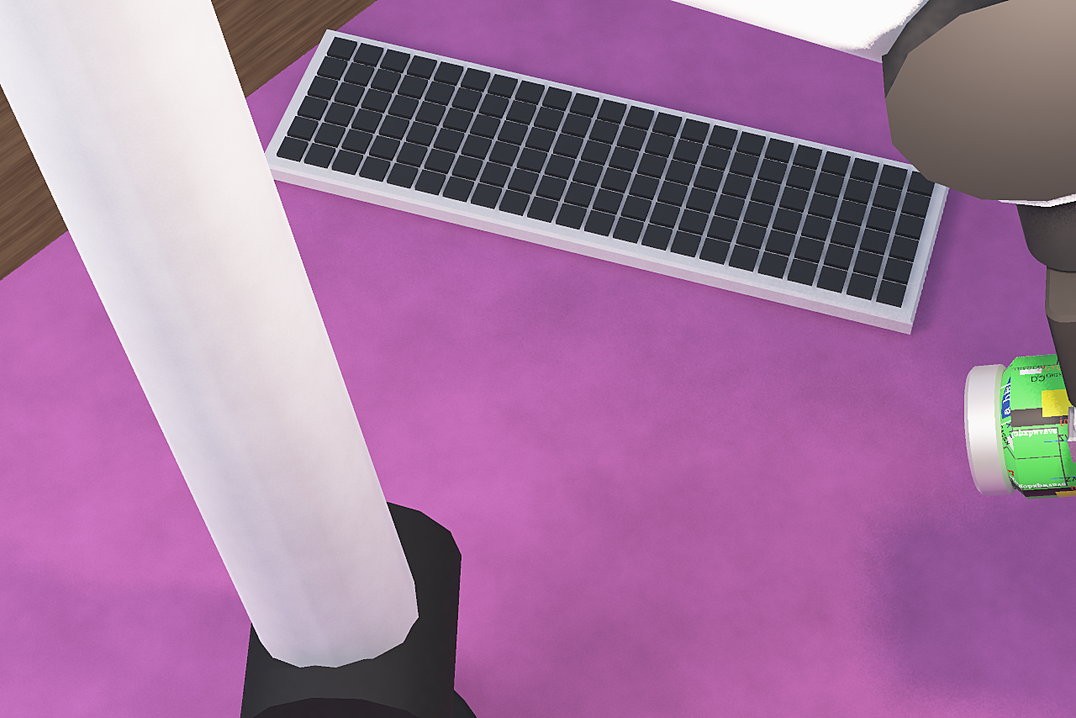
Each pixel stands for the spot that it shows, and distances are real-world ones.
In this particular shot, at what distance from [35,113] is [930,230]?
823 millimetres

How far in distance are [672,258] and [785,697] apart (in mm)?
310

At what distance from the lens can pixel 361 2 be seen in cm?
262.1

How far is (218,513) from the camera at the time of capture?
39.49 inches

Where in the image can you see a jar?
[1019, 429]

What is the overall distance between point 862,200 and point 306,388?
25.85 inches

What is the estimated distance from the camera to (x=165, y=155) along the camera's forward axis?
0.819m

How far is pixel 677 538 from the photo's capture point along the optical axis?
138.7cm

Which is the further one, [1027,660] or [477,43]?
[477,43]

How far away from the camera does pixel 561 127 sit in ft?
5.120

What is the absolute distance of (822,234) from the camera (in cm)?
150.4

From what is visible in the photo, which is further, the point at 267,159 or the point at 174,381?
the point at 267,159

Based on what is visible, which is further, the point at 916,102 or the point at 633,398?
the point at 633,398

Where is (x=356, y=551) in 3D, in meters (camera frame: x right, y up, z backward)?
(-0.080, -0.085, -1.041)

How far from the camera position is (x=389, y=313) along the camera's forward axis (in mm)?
1484

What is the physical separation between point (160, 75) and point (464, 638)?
612 mm

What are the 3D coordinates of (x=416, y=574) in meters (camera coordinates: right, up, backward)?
(-0.058, -0.104, -1.137)

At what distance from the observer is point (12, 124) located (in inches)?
98.72
